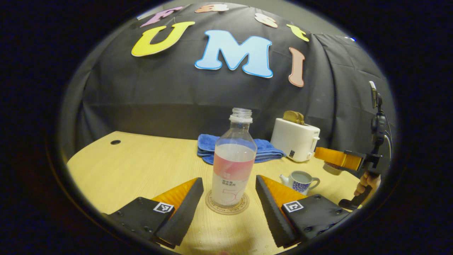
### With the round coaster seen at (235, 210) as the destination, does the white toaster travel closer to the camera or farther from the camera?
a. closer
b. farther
a

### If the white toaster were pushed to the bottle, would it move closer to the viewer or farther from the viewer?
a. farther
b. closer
b

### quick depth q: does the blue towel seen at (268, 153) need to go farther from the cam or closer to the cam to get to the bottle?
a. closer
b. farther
a

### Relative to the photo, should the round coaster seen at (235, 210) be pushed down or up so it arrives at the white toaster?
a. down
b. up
b

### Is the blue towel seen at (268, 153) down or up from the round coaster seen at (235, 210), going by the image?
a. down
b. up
b

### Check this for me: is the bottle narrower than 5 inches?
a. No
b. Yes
b

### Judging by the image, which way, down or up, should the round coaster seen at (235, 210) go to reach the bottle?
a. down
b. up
b

